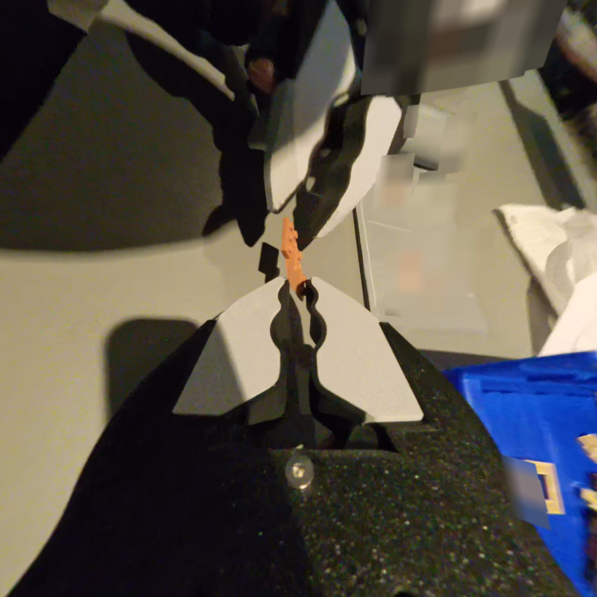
What is the distance between the camera and the spot at pixel <315, 272>? (in meters) A rough figure will do.
0.19 metres from the camera.
How far away from the viewer does the spot at pixel <566, 321> sit? (in meters) A rough figure will do.
It's roughly 0.24 metres from the lens.
Which is farther from the spot the photo was taken from, the spot at pixel <543, 345> or the spot at pixel <319, 295>?
It's the spot at pixel <543, 345>.
In this picture, how far from the camera is the spot at pixel <491, 306>? (in meters) A rough figure will do.
About 0.25 metres.
How far does the spot at pixel <261, 437> lie from the point of view of this shot? (in meters) A rough figure will do.
0.14 metres.
I'd like the distance from the camera to the spot at pixel <90, 398>. (in meters) A rough figure will do.
Looks like 0.12 metres.
In the actual world, the spot at pixel <315, 272> is how far from the spot at pixel <261, 437>? (in meters) A rough figure will do.
The distance is about 0.12 metres.
What is the true 3D distance from the spot at pixel <90, 398> to the spot at pixel <491, 306>? (in meters) A rough figure will do.
Roughly 0.32 metres.
